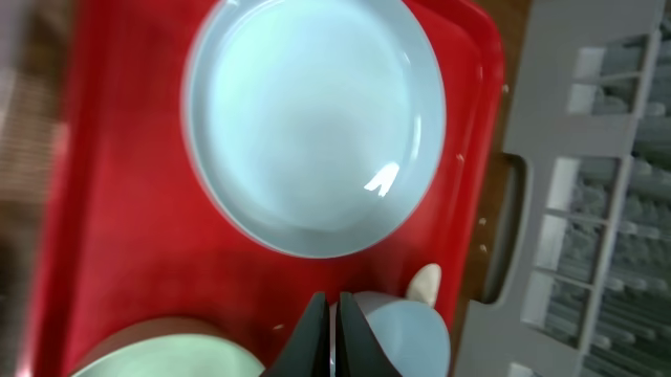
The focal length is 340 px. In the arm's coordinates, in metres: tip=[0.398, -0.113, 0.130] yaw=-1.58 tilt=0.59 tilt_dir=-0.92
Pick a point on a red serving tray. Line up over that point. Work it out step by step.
Red serving tray: at (145, 257)
Where the gripper would land: (238, 225)
Error right in the image ≈ -0.050 m
Error up in the image ≈ -0.017 m
Image right, in the arm's axes = (cos(yaw), sin(yaw)) = (cos(-1.58), sin(-1.58)) = (-0.009, -1.000)
Image up, in the arm's axes = (-sin(yaw), cos(yaw)) = (1.000, -0.009)
Move = error right × image right + error up × image up = -0.050 × (-0.009, -1.000) + (-0.017) × (1.000, -0.009) = (-0.017, 0.050) m
Target = tip + move = (0.398, -0.113) + (-0.017, 0.050) = (0.381, -0.063) m
Length of the move = √((-0.017)² + 0.050²) = 0.053 m
Lined up before moving (within 0.02 m)? 0.053 ≥ 0.02, so no
